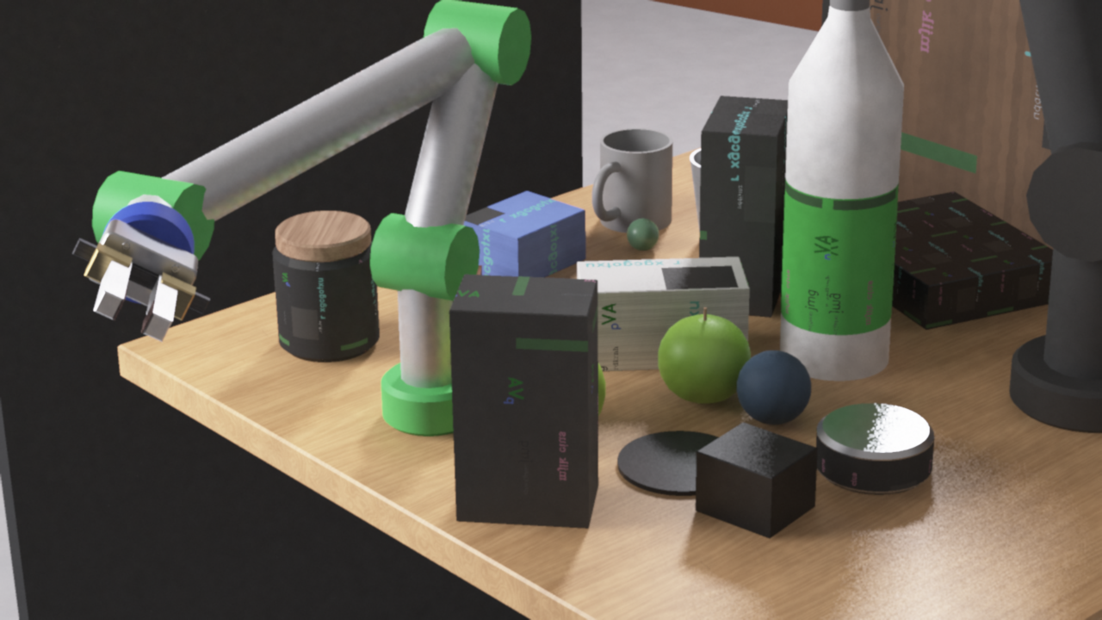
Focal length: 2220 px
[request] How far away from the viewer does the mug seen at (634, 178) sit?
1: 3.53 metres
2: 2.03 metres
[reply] 2
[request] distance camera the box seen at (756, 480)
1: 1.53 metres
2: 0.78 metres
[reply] 1
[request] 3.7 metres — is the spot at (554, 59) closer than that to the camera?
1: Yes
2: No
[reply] 1
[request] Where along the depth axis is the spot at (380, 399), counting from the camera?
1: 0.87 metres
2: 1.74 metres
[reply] 2
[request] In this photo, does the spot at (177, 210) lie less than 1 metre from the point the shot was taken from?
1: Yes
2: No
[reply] 2
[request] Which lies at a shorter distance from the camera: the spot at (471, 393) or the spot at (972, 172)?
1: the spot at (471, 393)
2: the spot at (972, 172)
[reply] 1
